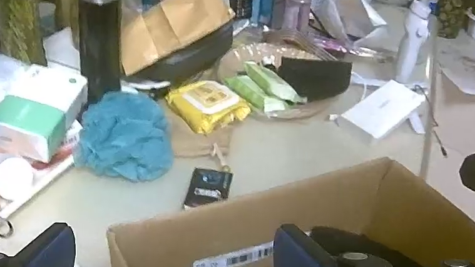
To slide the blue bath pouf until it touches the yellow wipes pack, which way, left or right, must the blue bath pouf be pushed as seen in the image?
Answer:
right
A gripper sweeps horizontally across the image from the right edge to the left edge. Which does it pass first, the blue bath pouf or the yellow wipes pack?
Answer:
the yellow wipes pack
